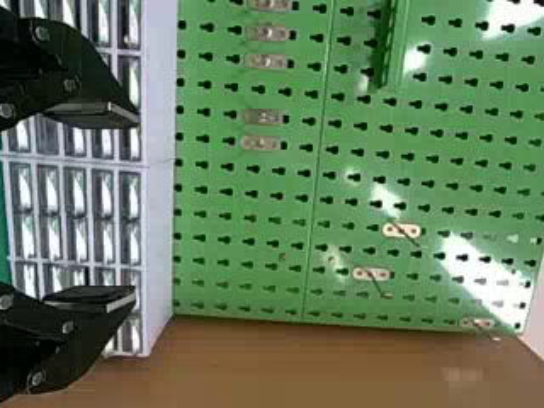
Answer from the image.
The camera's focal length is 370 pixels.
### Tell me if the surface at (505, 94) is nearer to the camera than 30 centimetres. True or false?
False

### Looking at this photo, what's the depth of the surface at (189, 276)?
85.4 centimetres

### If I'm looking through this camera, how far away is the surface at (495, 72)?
72.6 centimetres

